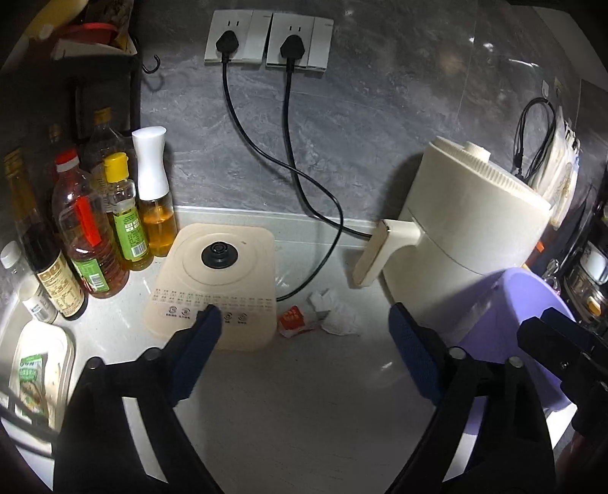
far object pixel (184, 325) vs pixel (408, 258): pixel (408, 258)
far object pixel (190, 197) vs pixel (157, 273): pixel (190, 197)
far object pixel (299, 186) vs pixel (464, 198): pixel (299, 186)
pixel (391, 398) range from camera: 22.6 cm
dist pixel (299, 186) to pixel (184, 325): 27.1 cm
